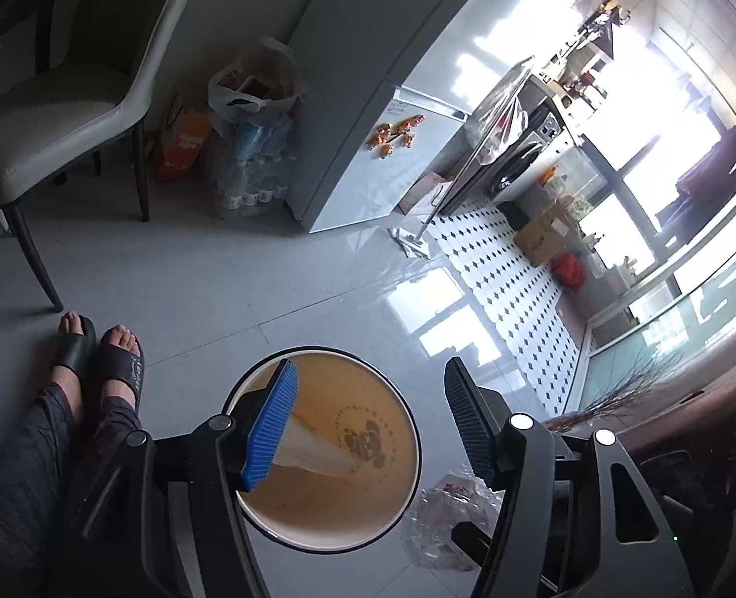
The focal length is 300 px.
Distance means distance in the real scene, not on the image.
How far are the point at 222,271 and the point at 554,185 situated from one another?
8.591 feet

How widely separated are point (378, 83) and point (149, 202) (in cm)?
74.7

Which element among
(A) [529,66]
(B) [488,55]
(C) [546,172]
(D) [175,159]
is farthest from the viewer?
(C) [546,172]

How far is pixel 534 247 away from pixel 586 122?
4.249ft

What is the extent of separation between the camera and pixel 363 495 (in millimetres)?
359

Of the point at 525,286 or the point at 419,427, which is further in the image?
the point at 525,286

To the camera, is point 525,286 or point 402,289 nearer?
point 402,289

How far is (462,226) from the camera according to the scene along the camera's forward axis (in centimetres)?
167.2

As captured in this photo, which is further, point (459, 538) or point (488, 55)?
point (488, 55)

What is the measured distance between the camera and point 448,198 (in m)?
1.438

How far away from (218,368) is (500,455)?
2.322ft

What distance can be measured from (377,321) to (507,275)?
1082 millimetres

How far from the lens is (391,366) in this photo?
924 millimetres

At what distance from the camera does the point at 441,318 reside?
1.157 meters

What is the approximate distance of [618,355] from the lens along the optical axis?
1274 millimetres

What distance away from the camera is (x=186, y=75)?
0.645m

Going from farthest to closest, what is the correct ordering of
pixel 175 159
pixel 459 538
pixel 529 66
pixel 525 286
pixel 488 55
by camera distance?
pixel 525 286 > pixel 529 66 > pixel 175 159 > pixel 488 55 > pixel 459 538

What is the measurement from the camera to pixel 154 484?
5.3 centimetres

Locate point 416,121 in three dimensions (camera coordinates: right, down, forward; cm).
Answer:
(13.8, -50.2, 74.9)

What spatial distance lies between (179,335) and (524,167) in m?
1.874

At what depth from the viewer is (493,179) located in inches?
56.66

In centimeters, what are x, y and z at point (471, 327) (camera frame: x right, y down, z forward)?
(43.8, 12.3, 123.3)

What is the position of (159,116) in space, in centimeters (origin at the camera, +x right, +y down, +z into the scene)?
(-71.9, -61.7, 71.5)
